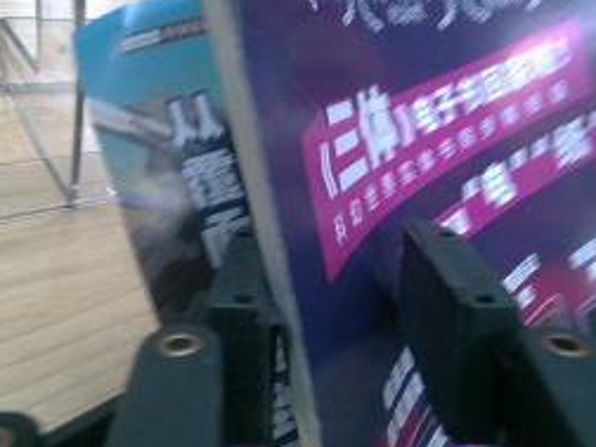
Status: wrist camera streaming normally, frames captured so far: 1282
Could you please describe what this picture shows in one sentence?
A black gripper is positioned around a dark purple book with Chinese text on pink banners, with a teal book behind it and a light wooden surface below.
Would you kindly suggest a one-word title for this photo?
Books
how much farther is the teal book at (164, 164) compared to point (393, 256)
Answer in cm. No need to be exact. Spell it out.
Three centimetres.
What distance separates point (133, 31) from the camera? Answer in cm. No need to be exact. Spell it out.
Twelve centimetres.
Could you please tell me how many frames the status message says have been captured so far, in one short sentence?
The status message reports 1282 frames captured so far.
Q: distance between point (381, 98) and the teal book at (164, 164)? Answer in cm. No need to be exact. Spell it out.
Six centimetres.
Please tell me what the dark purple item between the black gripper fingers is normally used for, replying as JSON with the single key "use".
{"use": "reading"}
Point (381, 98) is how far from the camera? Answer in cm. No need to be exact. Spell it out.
Twelve centimetres.
